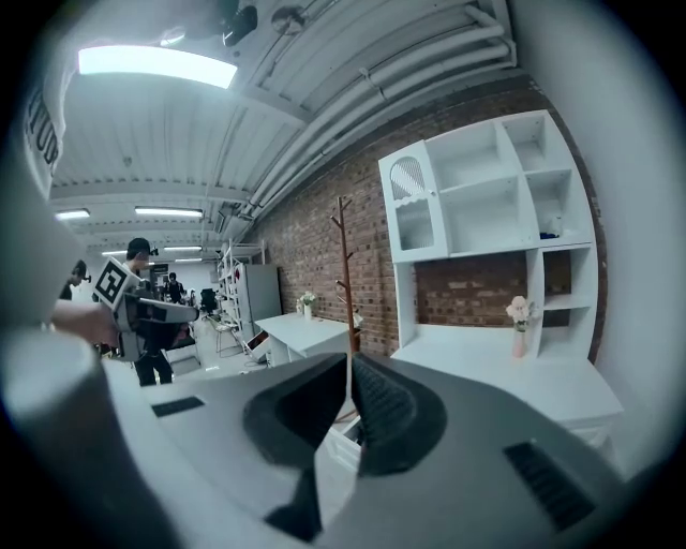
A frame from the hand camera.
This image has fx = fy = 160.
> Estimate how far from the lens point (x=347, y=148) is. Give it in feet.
4.8 feet
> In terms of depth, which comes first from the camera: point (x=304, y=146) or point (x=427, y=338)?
point (x=427, y=338)
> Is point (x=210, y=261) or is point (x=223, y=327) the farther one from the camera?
point (x=210, y=261)
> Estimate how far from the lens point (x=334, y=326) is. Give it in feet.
5.0 feet
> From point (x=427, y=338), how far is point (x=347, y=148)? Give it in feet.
6.2 feet
